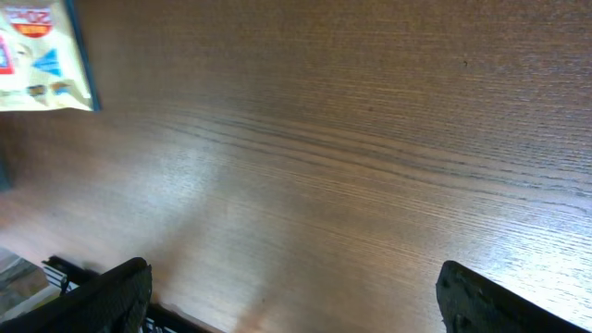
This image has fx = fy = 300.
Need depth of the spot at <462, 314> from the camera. Estimated at 8.2 cm.
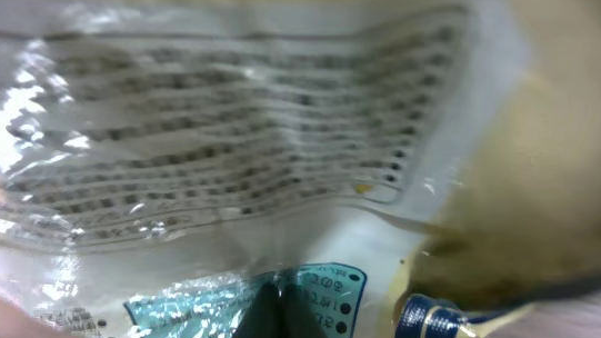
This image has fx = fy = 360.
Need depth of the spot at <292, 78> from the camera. Estimated at 7.2 cm.
